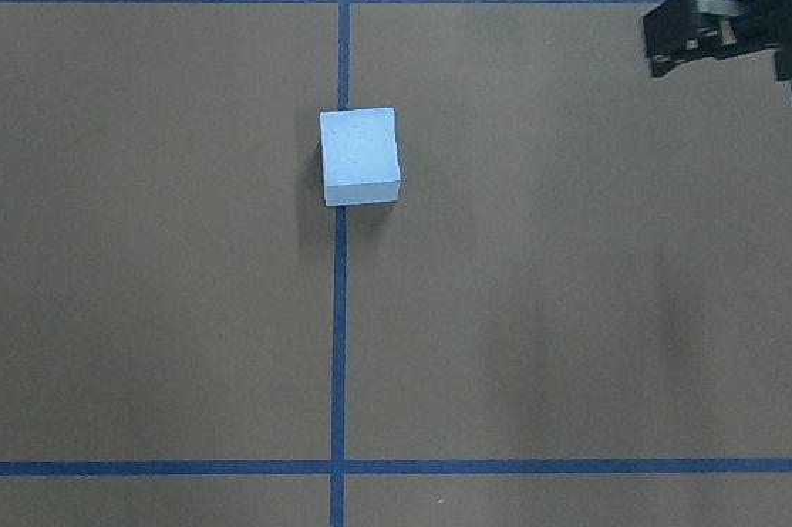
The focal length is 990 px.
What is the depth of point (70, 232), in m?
0.820
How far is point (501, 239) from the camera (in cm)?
82.0
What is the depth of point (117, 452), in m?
0.761
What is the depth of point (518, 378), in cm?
78.3
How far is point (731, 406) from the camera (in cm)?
77.8
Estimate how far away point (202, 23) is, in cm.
88.9
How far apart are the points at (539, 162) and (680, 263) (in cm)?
14.1
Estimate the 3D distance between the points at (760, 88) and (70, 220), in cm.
60.0
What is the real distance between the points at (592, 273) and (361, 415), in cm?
22.0
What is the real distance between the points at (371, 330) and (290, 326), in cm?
6.5
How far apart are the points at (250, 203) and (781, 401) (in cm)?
45.1
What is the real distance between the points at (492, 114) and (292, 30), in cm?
19.4
